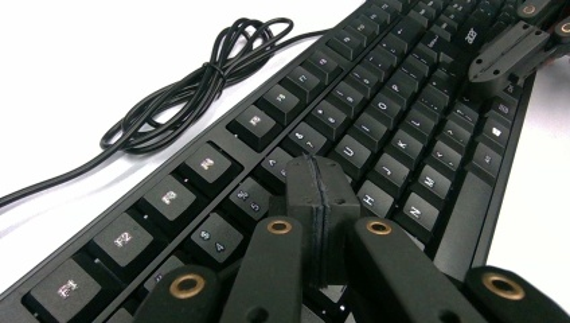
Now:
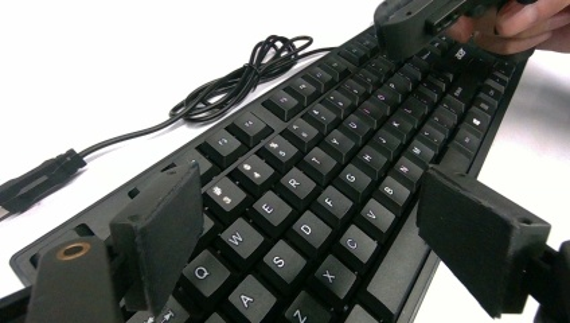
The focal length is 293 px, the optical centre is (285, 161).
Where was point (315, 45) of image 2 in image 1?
[296, 30]
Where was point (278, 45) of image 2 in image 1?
[250, 31]
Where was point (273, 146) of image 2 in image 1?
[242, 196]
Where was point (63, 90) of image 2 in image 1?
out of view
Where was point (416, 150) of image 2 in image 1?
[428, 180]
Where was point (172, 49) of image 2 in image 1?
[109, 41]
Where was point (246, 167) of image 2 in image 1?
[203, 236]
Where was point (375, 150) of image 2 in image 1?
[378, 186]
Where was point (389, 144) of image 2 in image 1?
[395, 176]
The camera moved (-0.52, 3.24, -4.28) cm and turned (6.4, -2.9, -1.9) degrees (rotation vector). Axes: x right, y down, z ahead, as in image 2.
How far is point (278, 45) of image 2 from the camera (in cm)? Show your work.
Same point in image 1: (250, 31)
Lens distortion: small
Corrected for the turn = (250, 31) rotated by (-6.4, 2.9, 1.9) degrees = (270, 68)
Disparity in y = 68 − 45 = 23 px
Pixels from centre = 68 − 161 = -93 px
Depth = (focal length × move down − pixels from centre × move ahead) / disparity = (293 × 3.24 − (-93) × (-4.28)) / 23 = (949.32 − 398.04) / 23 = 551.28 / 23 = 24.0 cm
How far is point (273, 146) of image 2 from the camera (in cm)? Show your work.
Same point in image 1: (242, 196)
Lens distortion: small
Corrected for the turn = (242, 196) rotated by (-6.4, 2.9, 1.9) degrees = (255, 228)
Disparity in y = 228 − 146 = 82 px
Pixels from centre = 228 − 161 = 67 px
Depth = (focal length × move down − pixels from centre × move ahead) / disparity = (293 × 3.24 − 67 × (-4.28)) / 82 = (949.32 − (-286.76)) / 82 = 1236.08 / 82 = 15.1 cm
